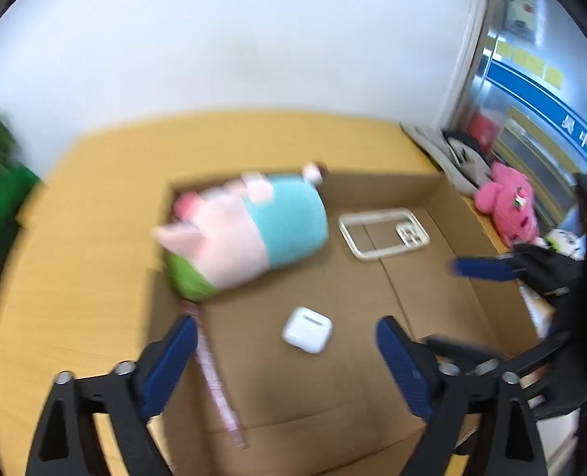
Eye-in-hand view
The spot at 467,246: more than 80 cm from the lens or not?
no
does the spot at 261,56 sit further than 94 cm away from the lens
no
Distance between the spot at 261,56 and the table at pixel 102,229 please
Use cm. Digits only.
58.1
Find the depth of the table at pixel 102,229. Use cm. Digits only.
30.2
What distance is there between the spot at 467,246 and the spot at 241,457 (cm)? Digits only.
42.7
